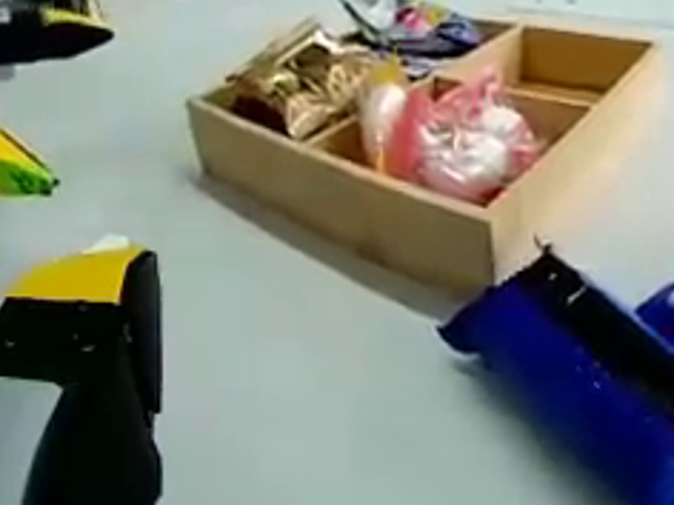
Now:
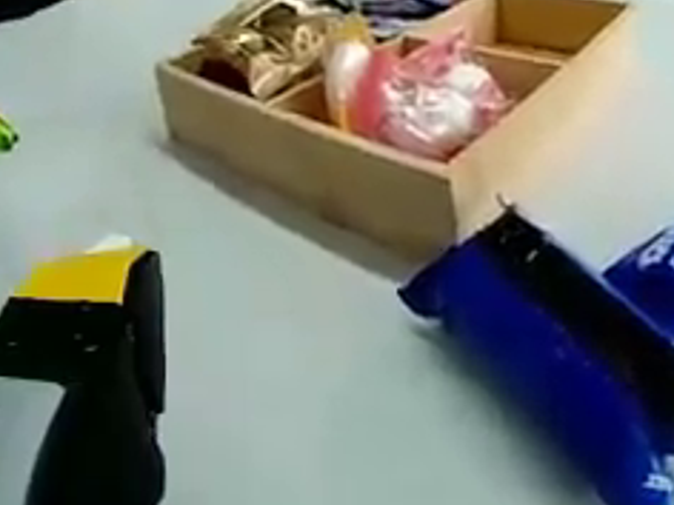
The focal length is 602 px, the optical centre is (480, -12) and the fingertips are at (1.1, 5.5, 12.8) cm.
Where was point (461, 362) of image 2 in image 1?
[500, 396]
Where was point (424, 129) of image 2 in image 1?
[459, 171]
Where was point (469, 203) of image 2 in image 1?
[507, 245]
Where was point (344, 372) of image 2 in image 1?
[379, 404]
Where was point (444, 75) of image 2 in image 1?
[477, 118]
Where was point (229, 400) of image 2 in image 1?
[254, 421]
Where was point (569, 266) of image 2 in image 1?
[605, 306]
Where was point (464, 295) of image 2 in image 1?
[503, 332]
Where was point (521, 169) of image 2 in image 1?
[555, 210]
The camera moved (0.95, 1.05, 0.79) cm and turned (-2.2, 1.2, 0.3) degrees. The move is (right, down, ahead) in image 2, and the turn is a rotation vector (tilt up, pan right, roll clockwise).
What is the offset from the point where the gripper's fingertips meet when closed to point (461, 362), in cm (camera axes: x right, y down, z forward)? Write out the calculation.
In image 1: (500, 396)
Lens distortion: too large to triangulate
Depth: about 16.3 cm
Right of the camera: about -0.6 cm
Down from the camera: about 11.8 cm
Offset = (right, down, depth) - fingertips = (-0.6, 11.8, 16.3) - (1.1, 5.5, 12.8) = (-1.7, 6.3, 3.5) cm
Is that point where the fingertips would close? no
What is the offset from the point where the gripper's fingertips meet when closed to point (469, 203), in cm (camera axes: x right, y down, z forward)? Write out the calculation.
In image 1: (507, 245)
Lens distortion: too large to triangulate
Depth: about 20.4 cm
Right of the camera: about -0.4 cm
Down from the camera: about 7.7 cm
Offset = (right, down, depth) - fingertips = (-0.4, 7.7, 20.4) - (1.1, 5.5, 12.8) = (-1.5, 2.2, 7.6) cm
Is that point where the fingertips would close? no
